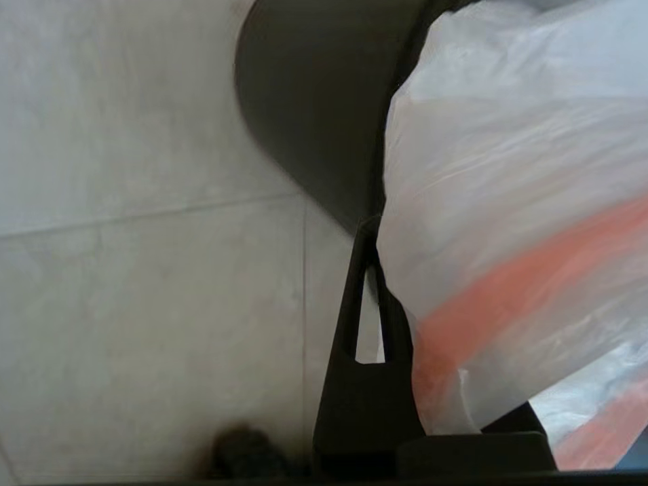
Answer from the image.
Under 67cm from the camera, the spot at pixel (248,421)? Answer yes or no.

yes

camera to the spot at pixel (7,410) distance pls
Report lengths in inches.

Maybe 15.8in.

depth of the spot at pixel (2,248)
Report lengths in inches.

13.8in from the camera.

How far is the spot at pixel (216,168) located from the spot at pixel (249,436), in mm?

Approximately 303mm.

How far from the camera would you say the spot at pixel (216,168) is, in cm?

It's roughly 39.3cm from the lens.

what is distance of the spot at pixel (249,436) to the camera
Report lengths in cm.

The spot at pixel (249,436) sits about 50.3cm away.

